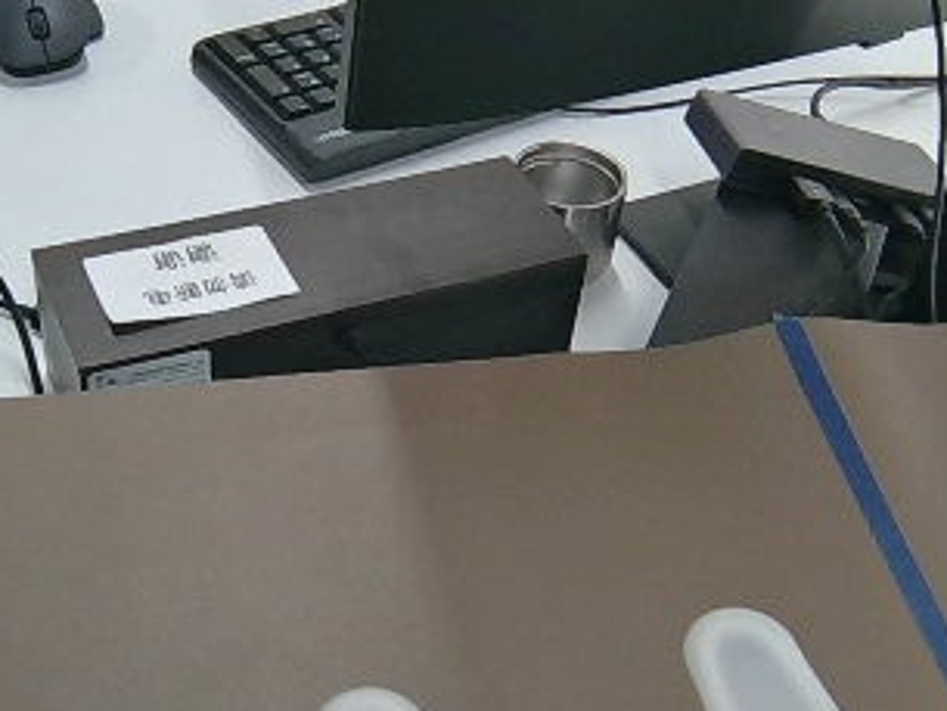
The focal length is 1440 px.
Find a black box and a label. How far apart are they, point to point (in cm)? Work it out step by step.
Black box: at (445, 265), depth ≈ 61.5 cm
Label: at (212, 271), depth ≈ 60.3 cm
Difference in the image plane ≈ 9.9 cm
Depth difference = 61.5 - 60.3 = 1.2 cm
Total distance = √(difference in the image plane² + depth difference²) = √(9.9² + 1.2²) = 10.0 cm
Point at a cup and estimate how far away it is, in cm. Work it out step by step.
Pixel: (575, 178)
Edge pixels: (556, 143), (614, 242)
Span in the image = √((614 - 556)² + (242 - 143)²) = 115 px
Real span ≈ 5.9 cm
Depth = focal length × real span / span in the image = 1440 × 5.9 / 115 = 73.9 cm
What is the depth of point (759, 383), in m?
0.51
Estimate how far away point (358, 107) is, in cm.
55.6
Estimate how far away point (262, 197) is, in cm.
75.8
